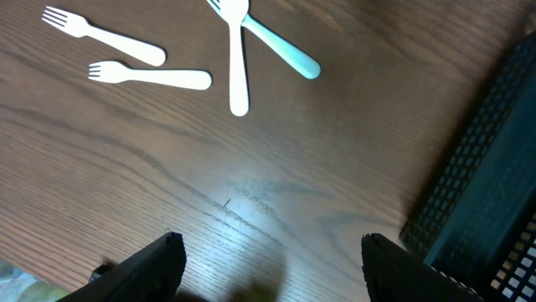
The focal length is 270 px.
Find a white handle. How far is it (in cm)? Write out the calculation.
Pixel: (296, 58)
Edges: (245, 18), (318, 75)
Size in pixels = sqrt((318 - 245)^2 + (75 - 18)^2) = 93 px
Physical size: about 10.9 cm
Distance from the camera = focal length * physical size / size in pixels = 270 * 10.9 / 93 = 31.6 cm
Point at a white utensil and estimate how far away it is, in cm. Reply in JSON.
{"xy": [69, 22], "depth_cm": 34.1}
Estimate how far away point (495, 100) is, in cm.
26.9
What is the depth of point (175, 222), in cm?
34.3
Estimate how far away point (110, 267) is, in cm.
35.2
